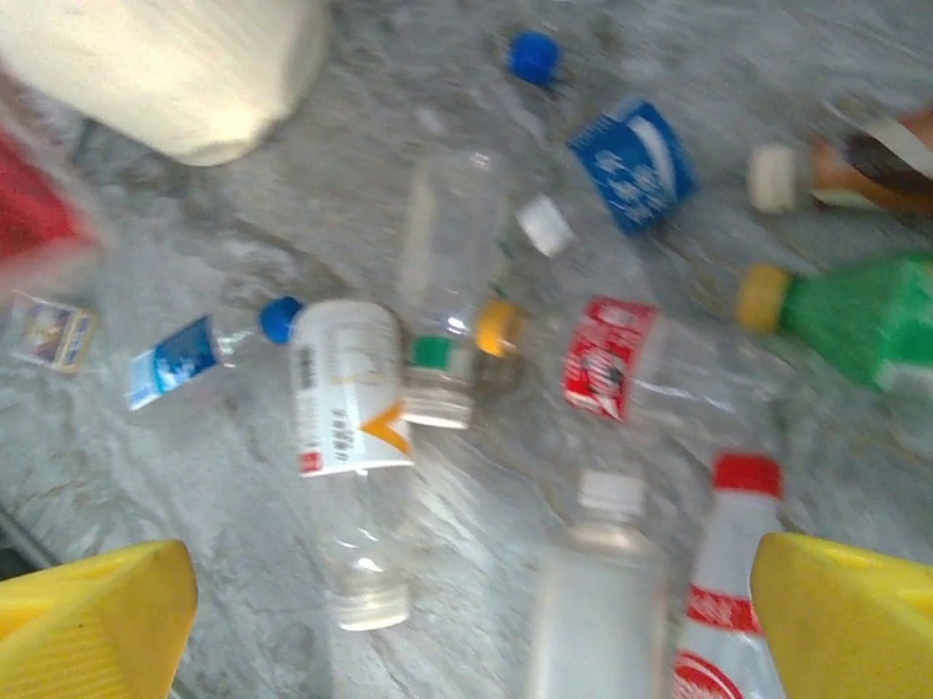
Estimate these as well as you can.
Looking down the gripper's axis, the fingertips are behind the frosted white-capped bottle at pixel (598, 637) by 10.2 cm.
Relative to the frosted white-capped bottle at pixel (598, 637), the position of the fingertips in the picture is higher.
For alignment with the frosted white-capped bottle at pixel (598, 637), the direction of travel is right.
